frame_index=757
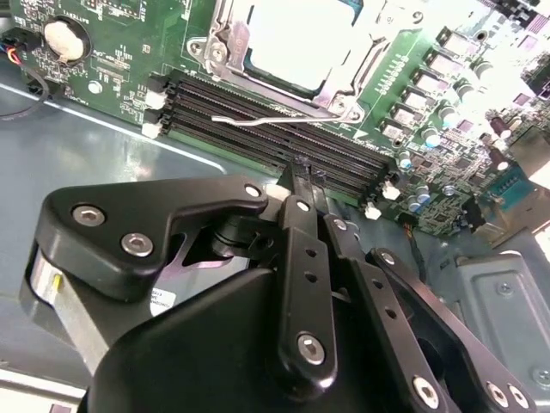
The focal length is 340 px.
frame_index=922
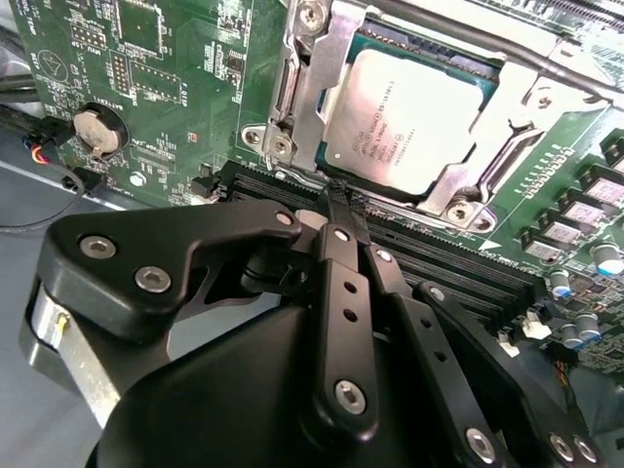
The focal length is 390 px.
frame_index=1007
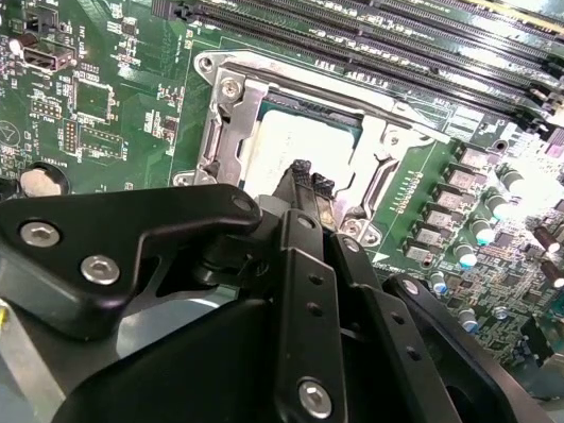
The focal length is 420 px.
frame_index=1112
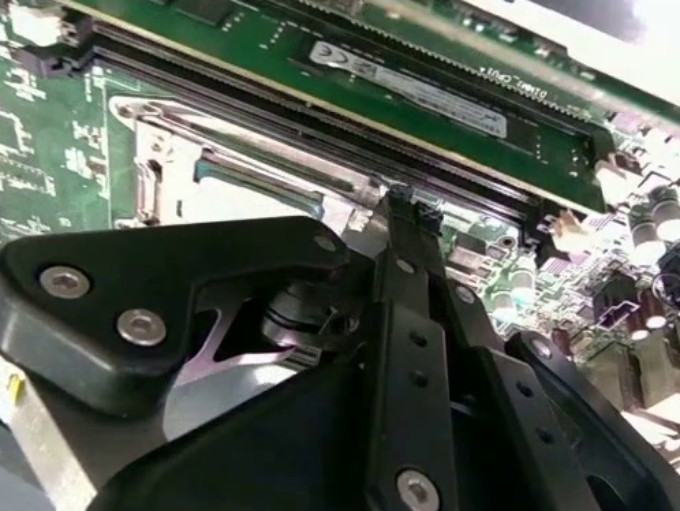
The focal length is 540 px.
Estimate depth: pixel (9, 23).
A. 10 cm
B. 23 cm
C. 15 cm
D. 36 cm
C
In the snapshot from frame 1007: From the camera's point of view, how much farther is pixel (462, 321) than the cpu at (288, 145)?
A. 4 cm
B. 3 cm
A
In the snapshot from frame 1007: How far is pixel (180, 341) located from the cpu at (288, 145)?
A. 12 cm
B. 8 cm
A
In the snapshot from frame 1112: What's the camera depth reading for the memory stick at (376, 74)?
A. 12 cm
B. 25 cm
A
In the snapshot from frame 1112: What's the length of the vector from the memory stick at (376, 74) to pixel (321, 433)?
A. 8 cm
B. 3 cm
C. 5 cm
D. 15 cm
A
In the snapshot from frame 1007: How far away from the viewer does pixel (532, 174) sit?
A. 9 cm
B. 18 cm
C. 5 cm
B
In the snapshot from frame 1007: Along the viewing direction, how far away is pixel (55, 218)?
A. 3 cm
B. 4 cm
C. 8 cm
C
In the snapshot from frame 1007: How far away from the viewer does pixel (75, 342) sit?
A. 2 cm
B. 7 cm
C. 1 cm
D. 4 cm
B
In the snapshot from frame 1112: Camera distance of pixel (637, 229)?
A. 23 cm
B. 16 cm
B
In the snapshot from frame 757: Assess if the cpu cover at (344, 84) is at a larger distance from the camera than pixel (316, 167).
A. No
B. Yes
A
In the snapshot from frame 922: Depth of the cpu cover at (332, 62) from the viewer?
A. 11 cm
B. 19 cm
A
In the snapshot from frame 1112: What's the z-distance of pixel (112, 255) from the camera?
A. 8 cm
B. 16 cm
A
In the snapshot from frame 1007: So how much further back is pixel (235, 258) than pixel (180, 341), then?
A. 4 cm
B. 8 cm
A
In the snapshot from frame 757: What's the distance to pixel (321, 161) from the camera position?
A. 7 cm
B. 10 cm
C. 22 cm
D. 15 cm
C
